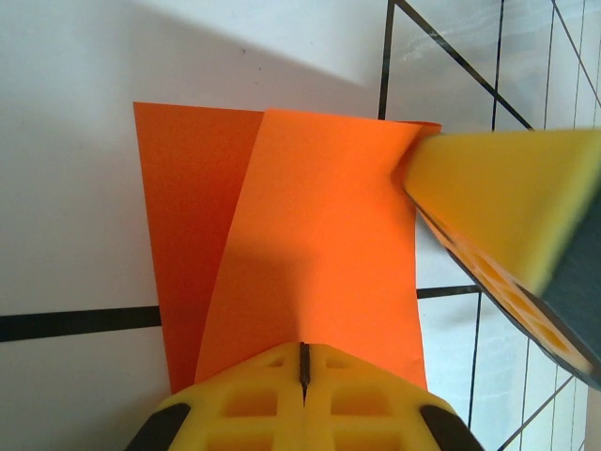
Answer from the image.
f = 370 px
The point at x=463, y=147 appears at a camera distance of 3 inches.
Relative to the camera, the point at x=183, y=230 sits at a depth of 3 inches.
The picture puts the point at x=350, y=412 at a depth of 3 inches.
The point at x=463, y=147 lies at a distance from the point at x=153, y=102 of about 3 inches.
From where the picture was taken, the point at x=153, y=102 is about 3 inches away.
In this image, the depth of the point at x=292, y=136 is roughly 4 inches.
Between the point at x=350, y=412 and the point at x=275, y=346, the distance is 1 inch.
Measured from the camera, the point at x=240, y=116 is 3 inches away.
